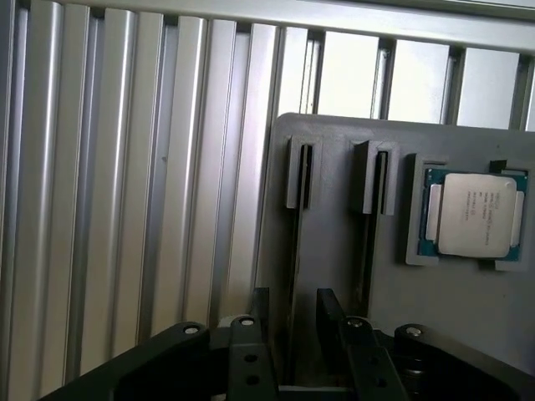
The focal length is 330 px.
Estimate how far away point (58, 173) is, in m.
0.183
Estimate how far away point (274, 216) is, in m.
0.181
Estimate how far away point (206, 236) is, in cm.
18.6
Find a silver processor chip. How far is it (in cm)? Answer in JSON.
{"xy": [478, 200], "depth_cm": 16.5}
